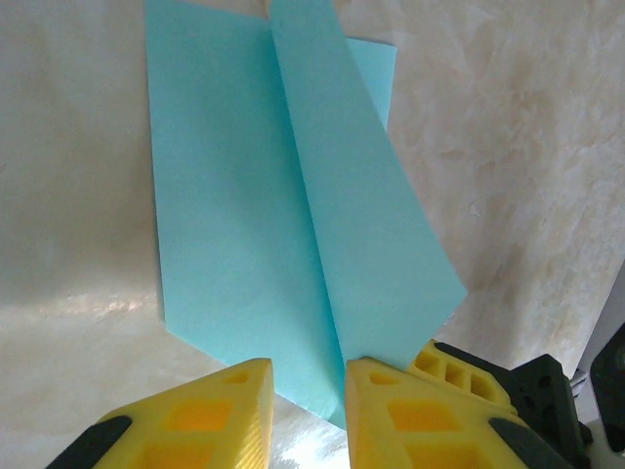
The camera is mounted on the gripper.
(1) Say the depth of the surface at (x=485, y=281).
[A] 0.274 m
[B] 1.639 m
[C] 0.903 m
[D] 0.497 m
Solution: [A]
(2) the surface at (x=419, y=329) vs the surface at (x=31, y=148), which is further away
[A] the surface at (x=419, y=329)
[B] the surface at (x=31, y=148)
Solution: [A]
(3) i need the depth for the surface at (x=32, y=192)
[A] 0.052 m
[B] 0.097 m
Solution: [B]
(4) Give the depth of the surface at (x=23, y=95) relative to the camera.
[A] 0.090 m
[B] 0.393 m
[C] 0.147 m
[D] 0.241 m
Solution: [A]
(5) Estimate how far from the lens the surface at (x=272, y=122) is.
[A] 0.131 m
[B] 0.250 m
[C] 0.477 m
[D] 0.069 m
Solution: [A]
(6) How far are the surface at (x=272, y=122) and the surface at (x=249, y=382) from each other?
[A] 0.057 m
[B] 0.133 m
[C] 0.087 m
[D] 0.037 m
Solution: [C]
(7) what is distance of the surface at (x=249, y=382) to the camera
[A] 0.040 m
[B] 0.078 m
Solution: [B]
